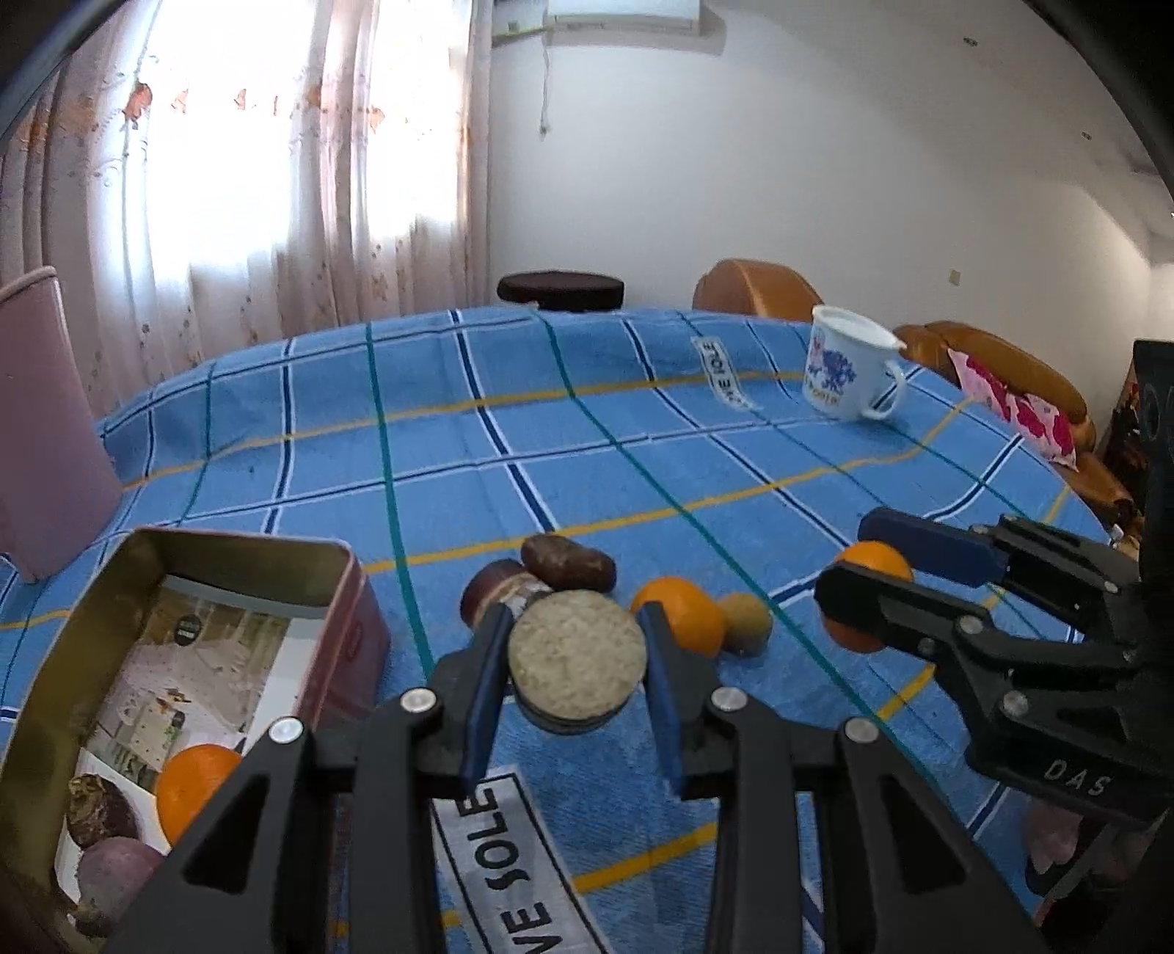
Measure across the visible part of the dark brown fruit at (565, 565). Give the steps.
True size ≈ 4.2 cm
Endpoints: (522, 548), (615, 585)
Size in pixels = √((615 - 522)² + (585 - 548)²) = 100 px
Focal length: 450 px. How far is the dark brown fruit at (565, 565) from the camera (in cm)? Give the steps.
Distance from the camera = focal length · true size / size in pixels = 450 · 4.2 / 100 = 18.9 cm
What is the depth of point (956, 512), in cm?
27.2
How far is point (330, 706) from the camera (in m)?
0.114
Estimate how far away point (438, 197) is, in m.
1.630
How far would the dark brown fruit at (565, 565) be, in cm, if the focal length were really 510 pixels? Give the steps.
Distance from the camera = focal length · true size / size in pixels = 510 · 4.2 / 100 = 21.4 cm
